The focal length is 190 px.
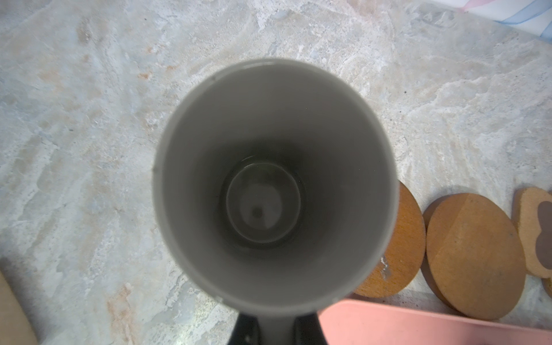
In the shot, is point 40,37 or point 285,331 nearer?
point 285,331

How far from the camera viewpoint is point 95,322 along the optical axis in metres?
0.150

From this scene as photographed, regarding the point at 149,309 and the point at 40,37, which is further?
the point at 40,37

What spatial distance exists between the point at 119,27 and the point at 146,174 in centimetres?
14.8

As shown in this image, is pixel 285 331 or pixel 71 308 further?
pixel 71 308

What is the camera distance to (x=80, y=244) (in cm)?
15.8

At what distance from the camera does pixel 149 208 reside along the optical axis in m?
0.169

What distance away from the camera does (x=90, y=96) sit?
7.11 inches

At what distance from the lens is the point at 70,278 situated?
0.153m

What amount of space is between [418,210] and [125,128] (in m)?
0.286

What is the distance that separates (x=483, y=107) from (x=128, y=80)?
399 millimetres

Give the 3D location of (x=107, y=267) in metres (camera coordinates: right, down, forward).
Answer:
(-0.133, 0.069, 0.157)

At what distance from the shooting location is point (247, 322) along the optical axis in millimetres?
66

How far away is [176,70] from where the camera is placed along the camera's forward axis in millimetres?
196

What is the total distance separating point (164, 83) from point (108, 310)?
0.190 m

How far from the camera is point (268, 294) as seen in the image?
0.062 m

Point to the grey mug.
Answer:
[274, 179]

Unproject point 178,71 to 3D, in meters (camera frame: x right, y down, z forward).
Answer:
(-0.094, -0.100, 0.196)
